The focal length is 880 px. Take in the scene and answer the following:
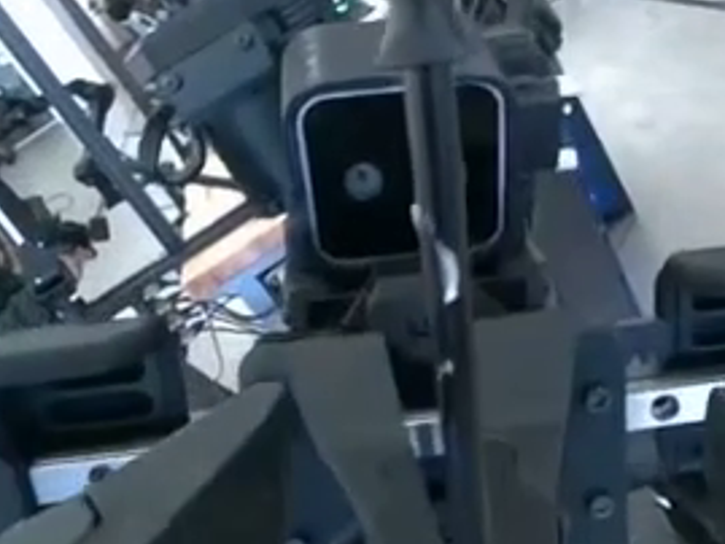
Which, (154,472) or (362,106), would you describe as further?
(362,106)

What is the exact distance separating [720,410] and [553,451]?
5.5 cm

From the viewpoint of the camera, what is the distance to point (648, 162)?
2.872 metres

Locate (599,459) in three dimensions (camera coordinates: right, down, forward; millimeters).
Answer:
(49, 38, 176)

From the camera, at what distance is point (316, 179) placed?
19.5cm

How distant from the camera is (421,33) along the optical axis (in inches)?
3.54

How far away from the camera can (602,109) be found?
3435mm

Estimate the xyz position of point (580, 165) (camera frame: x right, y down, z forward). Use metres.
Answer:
(0.662, -0.322, 2.601)

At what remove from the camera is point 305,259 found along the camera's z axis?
0.688 ft

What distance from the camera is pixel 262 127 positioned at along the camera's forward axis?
248 millimetres

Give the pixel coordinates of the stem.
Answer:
(435,257)

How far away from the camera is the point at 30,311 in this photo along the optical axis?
196.1cm

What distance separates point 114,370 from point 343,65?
8.1 cm

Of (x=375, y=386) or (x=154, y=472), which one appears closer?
(x=154, y=472)

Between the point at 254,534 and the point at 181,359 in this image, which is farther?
the point at 181,359

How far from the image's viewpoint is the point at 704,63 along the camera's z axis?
127.82 inches

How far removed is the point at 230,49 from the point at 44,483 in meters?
0.120
